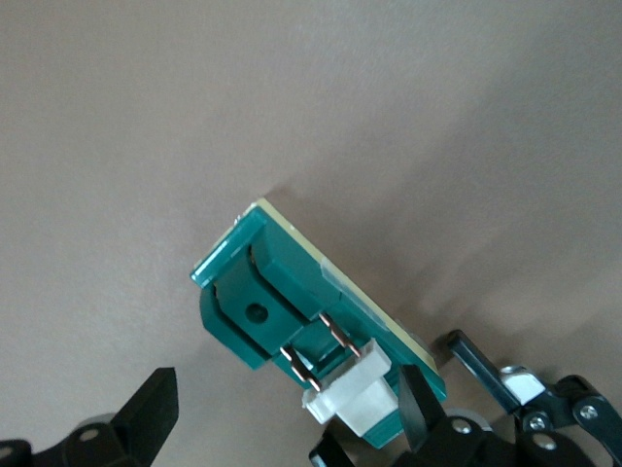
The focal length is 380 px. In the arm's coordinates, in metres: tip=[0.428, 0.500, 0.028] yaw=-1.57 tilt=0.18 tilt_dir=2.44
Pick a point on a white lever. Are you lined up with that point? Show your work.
White lever: pixel (360, 394)
Going straight down, the gripper lands at: (288, 372)
Error right in the picture ≈ 0.031 m
Error up in the picture ≈ 0.001 m
Picture right, in the arm's axes = (cos(yaw), sin(yaw)) = (cos(-1.57), sin(-1.57)) = (0.001, -1.000)
Picture up, in the arm's axes = (-sin(yaw), cos(yaw)) = (1.000, 0.001)
Move = error right * picture right + error up * picture up = 0.031 * (0.001, -1.000) + 0.001 * (1.000, 0.001) = (0.001, -0.031) m
Goal = tip + move = (0.428, 0.500) + (0.001, -0.031) = (0.429, 0.469) m
Length of the move = sqrt(0.001^2 + (-0.031)^2) = 0.031 m
Lined up (within 0.02 m)? 0.031 >= 0.02, so no
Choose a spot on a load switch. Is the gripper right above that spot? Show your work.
Load switch: pixel (262, 292)
Going straight down, the gripper lands at: (288, 372)
Error right in the picture ≈ -0.005 m
Error up in the picture ≈ 0.044 m
Picture right, in the arm's axes = (cos(yaw), sin(yaw)) = (cos(-1.57), sin(-1.57)) = (0.001, -1.000)
Picture up, in the arm's axes = (-sin(yaw), cos(yaw)) = (1.000, 0.001)
Move = error right * picture right + error up * picture up = -0.005 * (0.001, -1.000) + 0.044 * (1.000, 0.001) = (0.044, 0.005) m
Goal = tip + move = (0.428, 0.500) + (0.044, 0.005) = (0.472, 0.505) m
Length of the move = sqrt(0.044^2 + 0.005^2) = 0.044 m
Lined up (within 0.02 m)? 0.044 >= 0.02, so no
